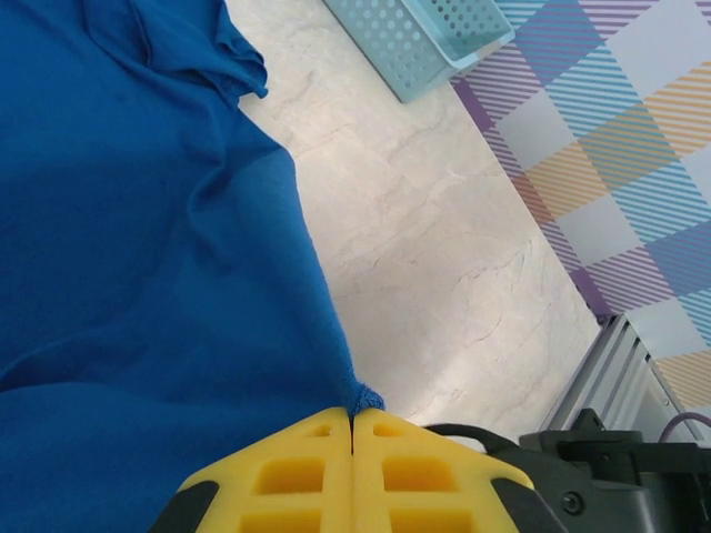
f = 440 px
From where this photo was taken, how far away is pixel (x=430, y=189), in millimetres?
510mm.

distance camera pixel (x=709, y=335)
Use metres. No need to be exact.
Pixel (x=709, y=335) sits about 0.60m away.

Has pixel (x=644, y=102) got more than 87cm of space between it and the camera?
no

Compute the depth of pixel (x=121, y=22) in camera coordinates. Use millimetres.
Maybe 333mm.

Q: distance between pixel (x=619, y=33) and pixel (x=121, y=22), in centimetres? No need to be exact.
My estimate is 56cm.

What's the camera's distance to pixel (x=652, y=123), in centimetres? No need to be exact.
Close to 55cm.

